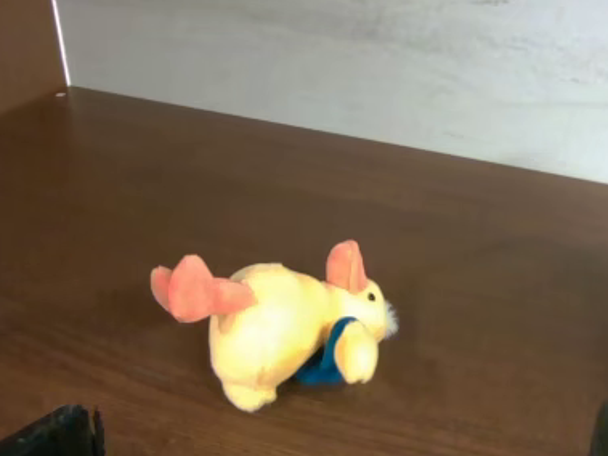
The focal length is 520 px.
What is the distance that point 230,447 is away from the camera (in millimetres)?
274

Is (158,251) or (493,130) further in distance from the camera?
(493,130)

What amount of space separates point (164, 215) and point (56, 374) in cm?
18.3

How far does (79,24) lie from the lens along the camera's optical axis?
705mm

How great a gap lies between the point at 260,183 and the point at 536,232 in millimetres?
270

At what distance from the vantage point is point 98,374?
0.32 meters

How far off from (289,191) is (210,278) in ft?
0.86

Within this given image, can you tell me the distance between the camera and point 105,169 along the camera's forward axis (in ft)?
1.77

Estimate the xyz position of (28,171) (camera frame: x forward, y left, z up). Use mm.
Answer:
(531, 266, 55)

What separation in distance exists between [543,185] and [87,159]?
1.588 ft

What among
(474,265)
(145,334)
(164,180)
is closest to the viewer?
(145,334)

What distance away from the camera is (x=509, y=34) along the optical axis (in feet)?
1.74

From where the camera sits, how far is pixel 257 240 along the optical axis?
1.453 ft

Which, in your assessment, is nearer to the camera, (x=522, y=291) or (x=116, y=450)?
(x=116, y=450)

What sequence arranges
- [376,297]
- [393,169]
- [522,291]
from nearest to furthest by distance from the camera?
[376,297]
[522,291]
[393,169]

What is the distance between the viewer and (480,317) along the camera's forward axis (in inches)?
14.42

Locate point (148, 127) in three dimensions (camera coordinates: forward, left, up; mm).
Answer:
(635, 181, 117)

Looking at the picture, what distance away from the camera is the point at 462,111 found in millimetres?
584

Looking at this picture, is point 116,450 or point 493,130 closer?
point 116,450

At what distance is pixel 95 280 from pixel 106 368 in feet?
0.30

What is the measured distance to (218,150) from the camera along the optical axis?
1.938ft

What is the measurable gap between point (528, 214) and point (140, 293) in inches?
14.21

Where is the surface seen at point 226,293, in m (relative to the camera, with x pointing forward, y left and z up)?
(0.263, 0.038, -0.032)
